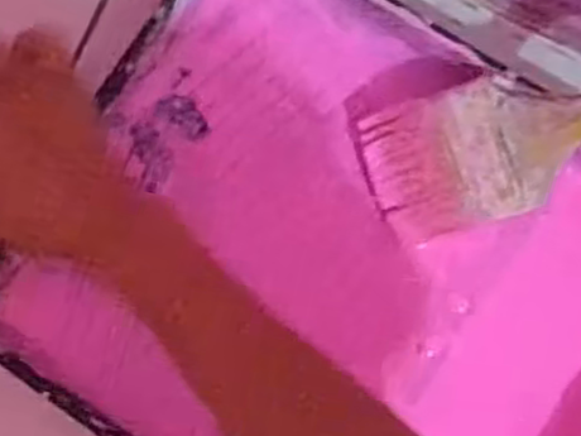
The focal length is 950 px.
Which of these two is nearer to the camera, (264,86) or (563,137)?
(563,137)

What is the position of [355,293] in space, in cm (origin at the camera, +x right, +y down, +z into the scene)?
(3.6, 4.2, 52.3)

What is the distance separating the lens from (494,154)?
0.496m

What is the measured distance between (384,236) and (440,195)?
0.125ft

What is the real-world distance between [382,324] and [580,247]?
119 mm

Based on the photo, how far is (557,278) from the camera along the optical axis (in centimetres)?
53.1

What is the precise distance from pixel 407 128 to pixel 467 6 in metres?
0.111

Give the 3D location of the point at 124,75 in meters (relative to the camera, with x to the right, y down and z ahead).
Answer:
(-0.091, -0.078, 0.524)

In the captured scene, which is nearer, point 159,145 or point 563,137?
point 563,137

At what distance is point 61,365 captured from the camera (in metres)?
0.504

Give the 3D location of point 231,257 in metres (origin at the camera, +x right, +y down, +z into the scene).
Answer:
(-0.033, 0.022, 0.532)

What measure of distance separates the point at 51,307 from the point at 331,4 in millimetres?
228

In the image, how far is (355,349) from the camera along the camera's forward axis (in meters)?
0.522

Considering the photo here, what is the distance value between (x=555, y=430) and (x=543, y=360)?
0.130 ft

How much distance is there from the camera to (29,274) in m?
0.505

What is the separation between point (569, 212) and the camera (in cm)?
52.5

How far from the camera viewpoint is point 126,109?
537 millimetres

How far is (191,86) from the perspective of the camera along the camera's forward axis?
0.539 meters

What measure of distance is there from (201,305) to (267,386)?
0.056 metres

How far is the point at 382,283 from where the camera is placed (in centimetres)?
52.1

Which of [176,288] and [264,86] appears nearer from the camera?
[176,288]
